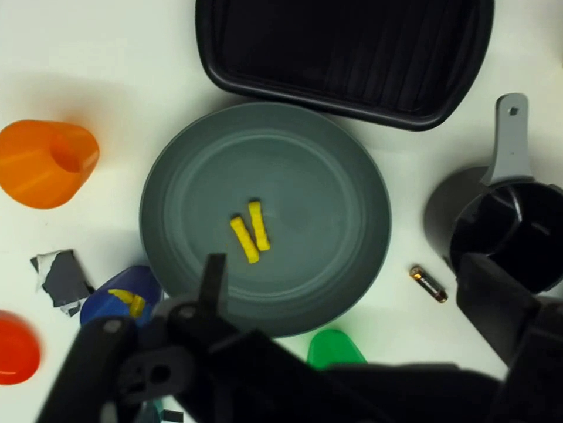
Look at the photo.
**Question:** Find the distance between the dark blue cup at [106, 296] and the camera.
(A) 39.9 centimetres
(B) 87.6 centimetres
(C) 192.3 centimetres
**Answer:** (A)

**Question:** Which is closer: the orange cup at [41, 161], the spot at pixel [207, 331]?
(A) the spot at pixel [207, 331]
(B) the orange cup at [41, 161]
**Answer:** (A)

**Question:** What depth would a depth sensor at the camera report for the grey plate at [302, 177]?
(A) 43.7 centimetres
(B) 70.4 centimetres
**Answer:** (A)

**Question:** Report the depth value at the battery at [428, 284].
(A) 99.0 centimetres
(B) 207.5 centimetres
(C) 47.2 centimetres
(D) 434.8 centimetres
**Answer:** (C)

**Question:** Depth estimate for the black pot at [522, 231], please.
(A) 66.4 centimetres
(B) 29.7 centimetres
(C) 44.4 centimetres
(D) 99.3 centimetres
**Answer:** (C)

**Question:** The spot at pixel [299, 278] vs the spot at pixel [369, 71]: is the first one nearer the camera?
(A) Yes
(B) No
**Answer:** (B)

